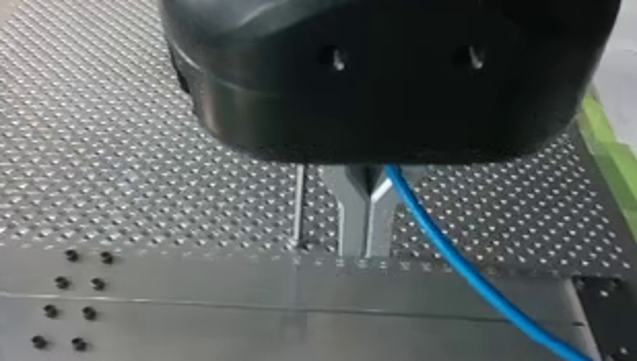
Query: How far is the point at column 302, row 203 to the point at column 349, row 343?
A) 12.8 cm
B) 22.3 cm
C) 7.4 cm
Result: A)
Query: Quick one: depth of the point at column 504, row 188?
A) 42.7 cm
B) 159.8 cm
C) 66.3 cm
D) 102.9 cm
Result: C)
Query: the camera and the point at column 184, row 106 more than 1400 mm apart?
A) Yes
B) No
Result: B)
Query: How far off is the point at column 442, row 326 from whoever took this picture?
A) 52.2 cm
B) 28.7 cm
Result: A)
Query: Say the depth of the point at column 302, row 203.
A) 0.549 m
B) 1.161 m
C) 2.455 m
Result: A)
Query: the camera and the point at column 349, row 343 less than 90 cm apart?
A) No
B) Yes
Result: B)
